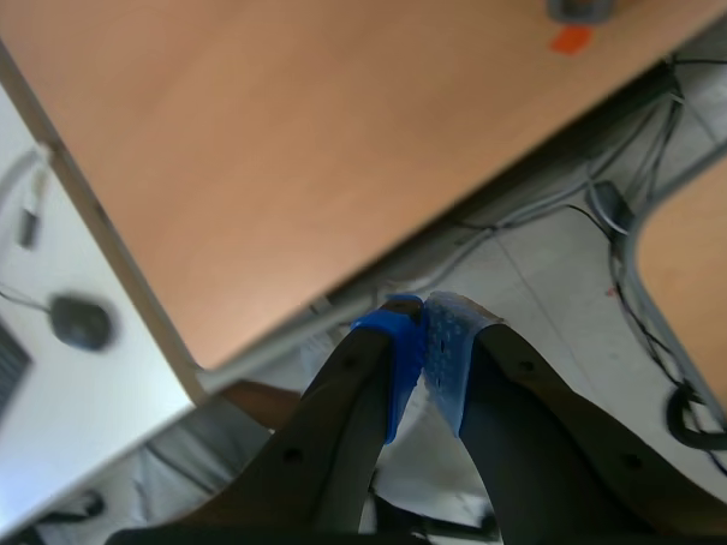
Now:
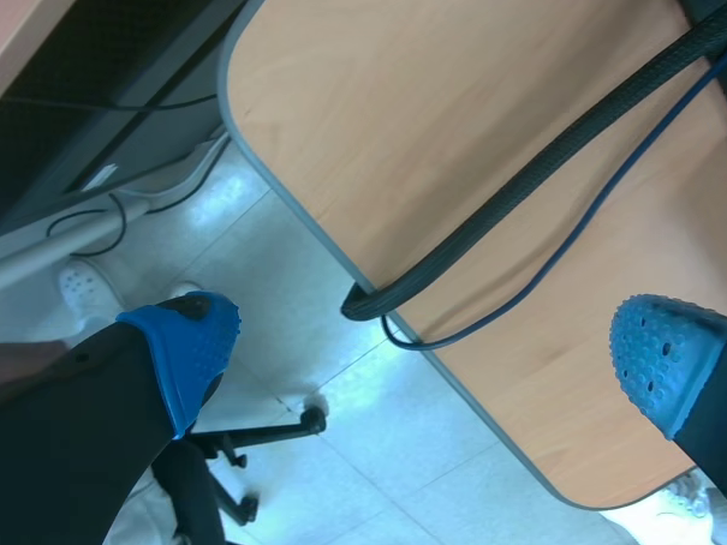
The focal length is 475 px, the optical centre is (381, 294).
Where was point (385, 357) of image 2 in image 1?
hidden
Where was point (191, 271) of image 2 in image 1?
hidden
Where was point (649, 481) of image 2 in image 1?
out of view
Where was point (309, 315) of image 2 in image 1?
hidden
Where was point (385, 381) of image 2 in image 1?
hidden
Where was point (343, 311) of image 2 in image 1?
[678, 436]
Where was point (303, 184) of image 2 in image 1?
[684, 320]
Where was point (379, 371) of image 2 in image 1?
hidden
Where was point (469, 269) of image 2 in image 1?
out of view
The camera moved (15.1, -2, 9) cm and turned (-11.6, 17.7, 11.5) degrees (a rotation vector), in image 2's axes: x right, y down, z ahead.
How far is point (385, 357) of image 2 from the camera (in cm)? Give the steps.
Match in image 1: hidden, so can't triangulate
Depth: about 116.5 cm
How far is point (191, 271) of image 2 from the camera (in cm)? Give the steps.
Match in image 1: hidden, so can't triangulate
Depth: about 110.2 cm
